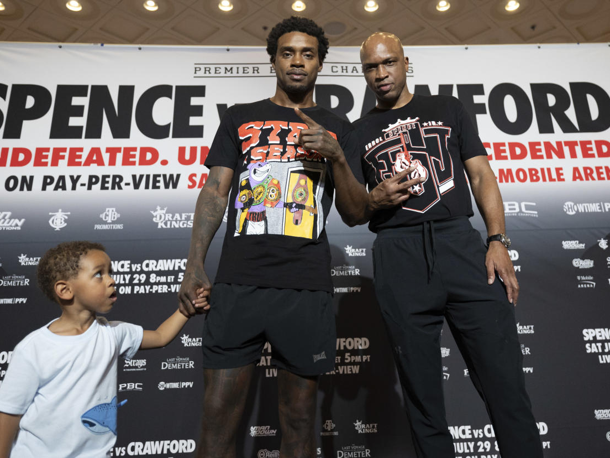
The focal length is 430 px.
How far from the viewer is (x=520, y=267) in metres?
2.68

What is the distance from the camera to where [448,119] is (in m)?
1.67

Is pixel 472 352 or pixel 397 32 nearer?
pixel 472 352

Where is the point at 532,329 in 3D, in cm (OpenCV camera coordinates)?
(134, 60, 257)

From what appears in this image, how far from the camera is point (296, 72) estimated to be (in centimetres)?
152

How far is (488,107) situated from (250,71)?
1.64 meters

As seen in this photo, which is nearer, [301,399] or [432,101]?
[301,399]

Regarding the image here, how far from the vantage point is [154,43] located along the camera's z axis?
3488 mm

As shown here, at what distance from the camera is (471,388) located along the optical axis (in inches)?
97.5

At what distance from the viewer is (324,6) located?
10.4 feet

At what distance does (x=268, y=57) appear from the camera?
9.72 ft

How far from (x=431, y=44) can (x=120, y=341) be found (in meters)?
3.40

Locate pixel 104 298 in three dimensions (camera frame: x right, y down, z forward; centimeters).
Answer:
(-62, 22, 131)

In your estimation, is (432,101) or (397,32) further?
(397,32)

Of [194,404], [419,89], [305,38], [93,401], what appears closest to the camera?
[93,401]

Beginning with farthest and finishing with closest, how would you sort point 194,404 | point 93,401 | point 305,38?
1. point 194,404
2. point 305,38
3. point 93,401

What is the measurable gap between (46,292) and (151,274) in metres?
1.21

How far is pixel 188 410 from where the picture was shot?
92.6 inches

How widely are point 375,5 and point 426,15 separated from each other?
1.41 feet

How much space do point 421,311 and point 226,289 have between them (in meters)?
0.65

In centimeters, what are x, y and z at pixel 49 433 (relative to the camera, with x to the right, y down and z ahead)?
(-70, 56, 116)

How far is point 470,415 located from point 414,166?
1.62 metres

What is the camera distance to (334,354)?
4.35ft
